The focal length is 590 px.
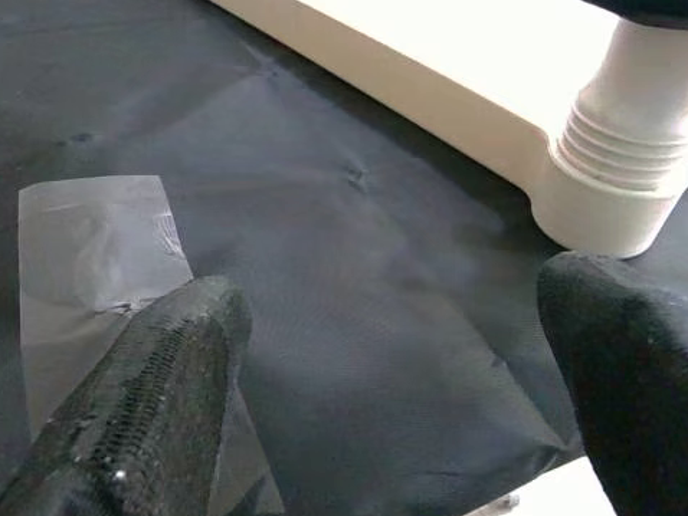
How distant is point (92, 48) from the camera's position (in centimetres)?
29.7

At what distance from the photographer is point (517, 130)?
0.707ft

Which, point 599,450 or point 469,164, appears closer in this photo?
point 599,450

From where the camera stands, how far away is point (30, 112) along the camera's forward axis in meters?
0.246

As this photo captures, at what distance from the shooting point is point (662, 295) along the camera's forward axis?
0.076 meters

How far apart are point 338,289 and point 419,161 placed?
0.078 m

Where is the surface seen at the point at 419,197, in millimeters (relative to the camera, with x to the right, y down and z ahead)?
(28, -22, 215)

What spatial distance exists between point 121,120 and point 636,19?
0.637 feet

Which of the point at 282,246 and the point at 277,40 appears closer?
the point at 282,246

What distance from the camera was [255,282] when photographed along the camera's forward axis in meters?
0.175

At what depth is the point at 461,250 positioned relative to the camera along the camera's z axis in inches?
7.66

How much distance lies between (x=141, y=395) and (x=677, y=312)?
6.4 centimetres

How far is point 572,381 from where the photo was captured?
3.70 inches

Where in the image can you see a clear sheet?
(97,249)

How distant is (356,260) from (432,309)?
1.17 inches

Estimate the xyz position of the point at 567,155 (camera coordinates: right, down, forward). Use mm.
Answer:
(72, -33, 187)

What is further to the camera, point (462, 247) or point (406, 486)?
point (462, 247)

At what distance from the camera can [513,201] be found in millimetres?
215
